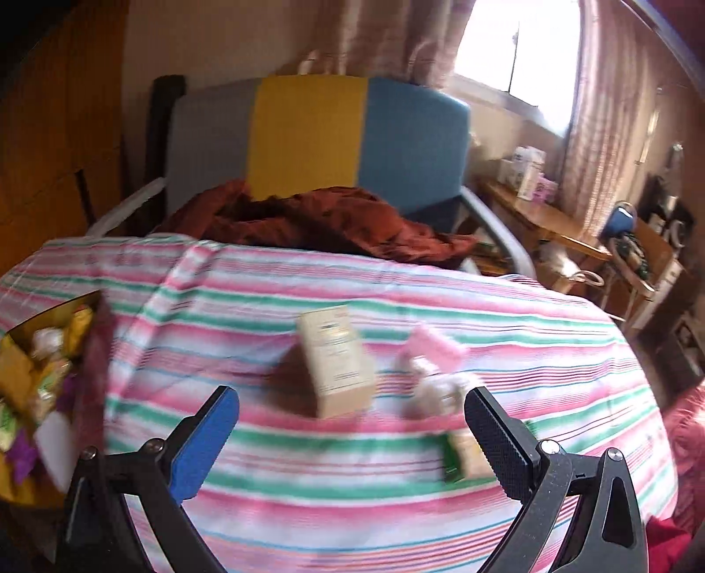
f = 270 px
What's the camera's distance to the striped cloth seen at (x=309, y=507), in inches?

6.8 inches

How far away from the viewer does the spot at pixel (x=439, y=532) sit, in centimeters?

16.2 centimeters

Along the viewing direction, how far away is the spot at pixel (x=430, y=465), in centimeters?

21.2 centimeters

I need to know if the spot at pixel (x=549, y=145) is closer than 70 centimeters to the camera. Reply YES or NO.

NO

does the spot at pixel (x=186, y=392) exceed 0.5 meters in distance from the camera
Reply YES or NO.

NO

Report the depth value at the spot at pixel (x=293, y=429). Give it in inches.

8.9 inches

